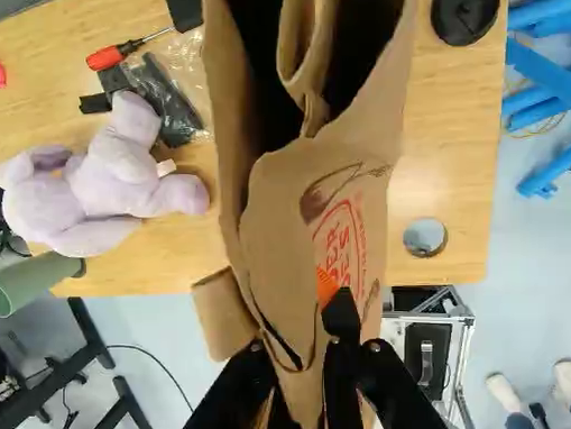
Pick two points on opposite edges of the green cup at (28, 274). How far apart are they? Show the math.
Physical size ≈ 7.4 cm
Endpoints: (22, 262), (38, 295)
Apparent size = sqrt((38 - 22)^2 + (295 - 262)^2) = 37 px
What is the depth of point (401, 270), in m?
0.530
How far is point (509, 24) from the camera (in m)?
0.775
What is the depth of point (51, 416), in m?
2.213
